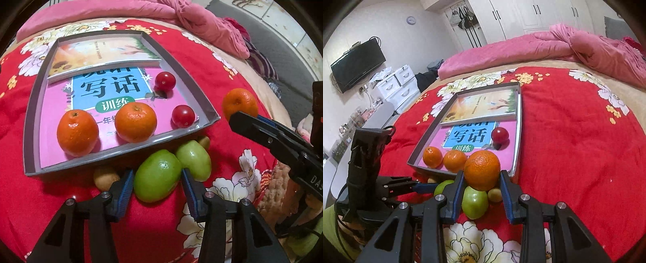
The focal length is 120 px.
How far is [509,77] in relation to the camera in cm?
41.4

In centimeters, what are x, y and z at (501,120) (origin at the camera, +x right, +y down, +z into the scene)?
(4.2, -4.8, 27.3)

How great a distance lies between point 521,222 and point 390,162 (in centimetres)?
40.2

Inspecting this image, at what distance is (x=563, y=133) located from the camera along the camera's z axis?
7.59 inches

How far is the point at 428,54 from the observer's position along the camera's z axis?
1875mm

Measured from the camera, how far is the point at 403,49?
1.331 m

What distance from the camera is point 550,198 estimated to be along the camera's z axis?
0.133 m

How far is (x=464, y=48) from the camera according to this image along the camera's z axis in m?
2.678

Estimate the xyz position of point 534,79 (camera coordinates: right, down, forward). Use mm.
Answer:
(169, -207, 350)

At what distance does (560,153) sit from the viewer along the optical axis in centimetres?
17.2

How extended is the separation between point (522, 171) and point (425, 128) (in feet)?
1.024

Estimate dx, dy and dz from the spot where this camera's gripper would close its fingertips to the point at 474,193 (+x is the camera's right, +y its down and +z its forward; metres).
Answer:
(-0.013, 0.033, 0.029)

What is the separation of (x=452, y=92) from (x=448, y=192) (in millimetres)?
476

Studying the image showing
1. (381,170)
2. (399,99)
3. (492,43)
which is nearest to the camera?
(381,170)

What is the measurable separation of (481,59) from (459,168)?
0.701m

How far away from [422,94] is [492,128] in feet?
2.243

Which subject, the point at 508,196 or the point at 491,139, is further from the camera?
the point at 491,139

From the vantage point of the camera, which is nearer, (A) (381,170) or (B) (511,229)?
(B) (511,229)

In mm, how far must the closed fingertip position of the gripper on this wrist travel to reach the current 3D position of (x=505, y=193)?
49

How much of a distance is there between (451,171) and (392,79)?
154.3 centimetres

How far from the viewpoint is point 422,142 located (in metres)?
0.279

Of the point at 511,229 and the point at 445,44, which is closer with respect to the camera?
the point at 511,229

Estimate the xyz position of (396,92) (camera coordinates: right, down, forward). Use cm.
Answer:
(-103.1, -58.6, 112.1)

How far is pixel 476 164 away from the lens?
10.2cm

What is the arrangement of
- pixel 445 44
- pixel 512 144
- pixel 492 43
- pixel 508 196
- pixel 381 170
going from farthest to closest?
pixel 445 44
pixel 492 43
pixel 381 170
pixel 512 144
pixel 508 196

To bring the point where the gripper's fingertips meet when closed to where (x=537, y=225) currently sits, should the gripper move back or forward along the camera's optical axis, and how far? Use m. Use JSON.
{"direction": "back", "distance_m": 0.081}

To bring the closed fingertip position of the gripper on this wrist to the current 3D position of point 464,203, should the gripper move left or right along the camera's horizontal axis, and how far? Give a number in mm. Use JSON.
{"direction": "left", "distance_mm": 25}
